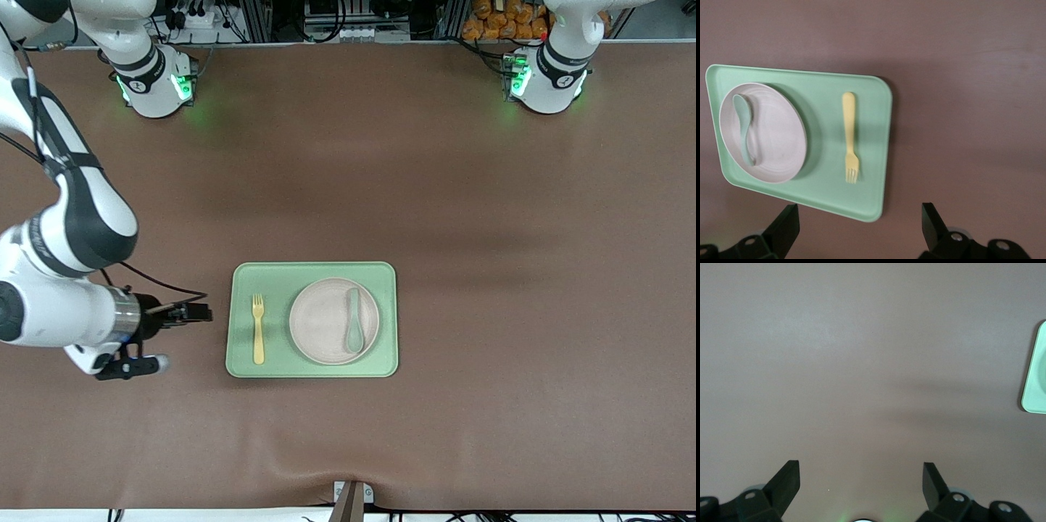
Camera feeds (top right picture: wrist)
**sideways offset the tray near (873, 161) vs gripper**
About 1.1cm to the right.

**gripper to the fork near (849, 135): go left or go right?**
Left, no doubt.

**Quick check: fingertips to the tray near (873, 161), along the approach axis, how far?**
19.5cm from the fingertips.

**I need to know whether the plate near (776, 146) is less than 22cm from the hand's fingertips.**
no

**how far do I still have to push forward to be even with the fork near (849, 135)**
The fork near (849, 135) is 19.8cm ahead.

